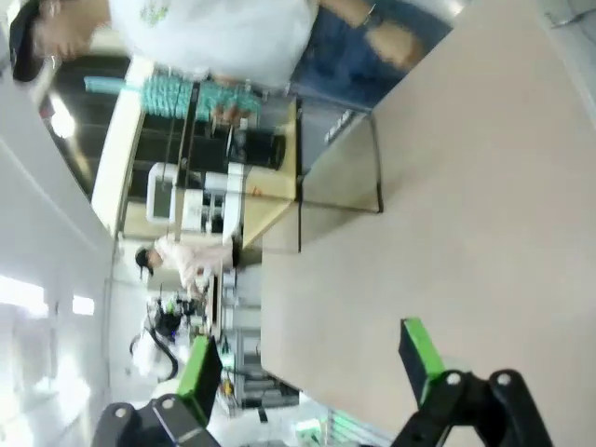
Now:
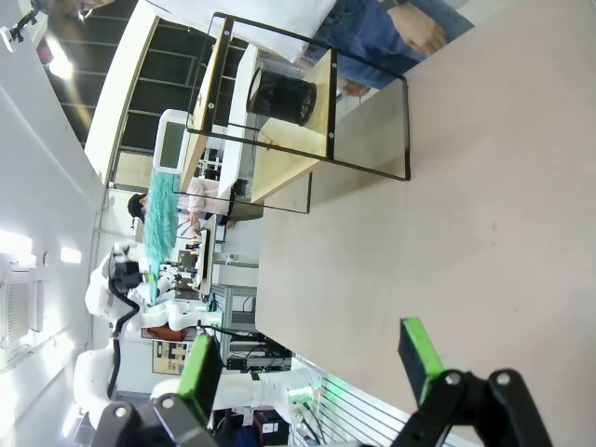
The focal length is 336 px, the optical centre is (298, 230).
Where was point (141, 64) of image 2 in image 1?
[143, 117]
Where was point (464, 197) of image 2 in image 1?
[429, 224]
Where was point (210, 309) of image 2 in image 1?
[224, 352]
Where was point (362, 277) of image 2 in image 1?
[349, 310]
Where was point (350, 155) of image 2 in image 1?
[328, 193]
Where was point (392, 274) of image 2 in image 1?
[374, 304]
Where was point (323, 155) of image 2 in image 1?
[293, 198]
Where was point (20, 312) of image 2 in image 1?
[34, 360]
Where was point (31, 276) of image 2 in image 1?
[43, 324]
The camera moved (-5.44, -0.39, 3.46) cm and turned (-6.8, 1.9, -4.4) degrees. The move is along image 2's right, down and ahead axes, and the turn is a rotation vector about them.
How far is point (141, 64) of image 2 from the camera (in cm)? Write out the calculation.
Match in image 1: (143, 117)
Lens distortion: too large to triangulate
Depth ~ 530.6 cm
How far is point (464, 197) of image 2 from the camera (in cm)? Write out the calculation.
Match in image 1: (429, 224)
Lens distortion: too large to triangulate
Depth ~ 42.6 cm
